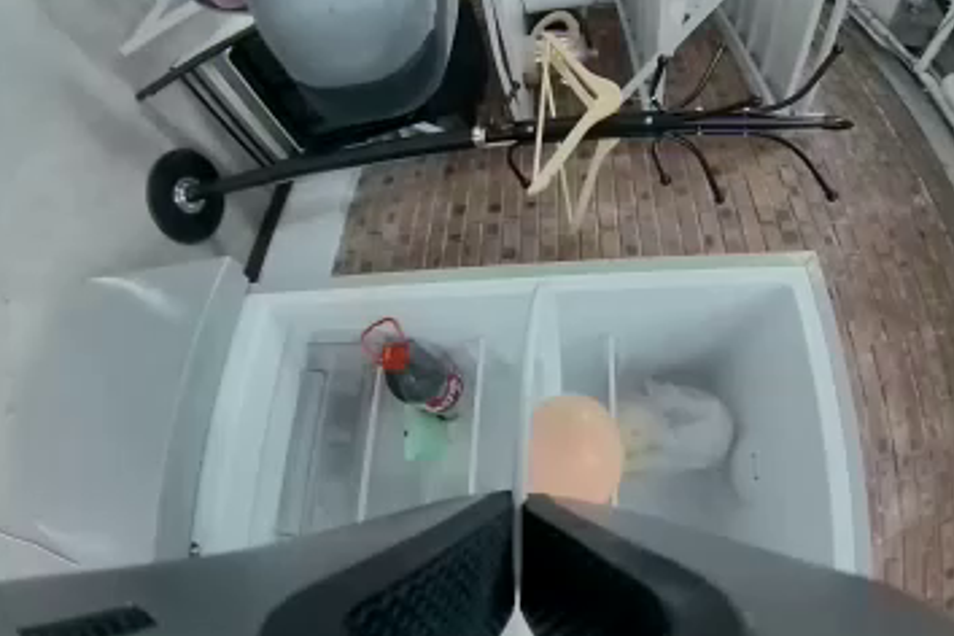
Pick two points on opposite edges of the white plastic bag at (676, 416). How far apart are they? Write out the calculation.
Actual size ≈ 14.1 cm
Opposite edges: (676, 384), (676, 470)
Size in the image = 470 - 384 = 86 px
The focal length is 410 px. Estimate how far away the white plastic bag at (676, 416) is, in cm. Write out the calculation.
Depth = focal length · actual size / size in the image = 410 · 14.1 / 86 = 67.2 cm
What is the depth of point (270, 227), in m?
1.356
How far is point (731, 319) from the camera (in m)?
0.552
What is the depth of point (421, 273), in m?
0.540
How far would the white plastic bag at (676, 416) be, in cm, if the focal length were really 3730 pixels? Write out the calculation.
Depth = focal length · actual size / size in the image = 3730 · 14.1 / 86 = 611.5 cm
